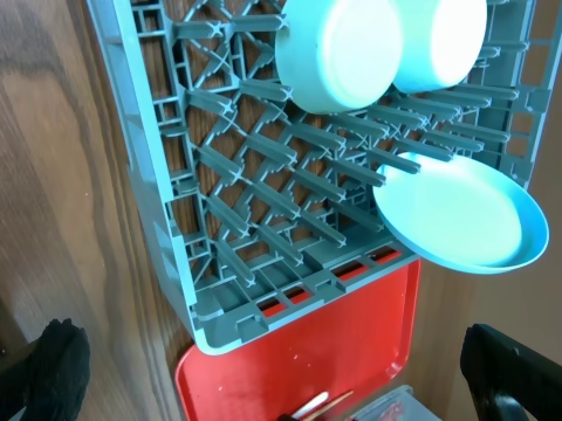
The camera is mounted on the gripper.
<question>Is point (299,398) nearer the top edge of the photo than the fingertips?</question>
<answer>No.</answer>
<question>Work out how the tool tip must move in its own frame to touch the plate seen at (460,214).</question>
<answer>Go 8.2in to the right, 4.6in down and 12.2in forward.</answer>
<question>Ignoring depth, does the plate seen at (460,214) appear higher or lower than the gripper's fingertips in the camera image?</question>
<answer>The plate seen at (460,214) is higher in the camera image.</answer>
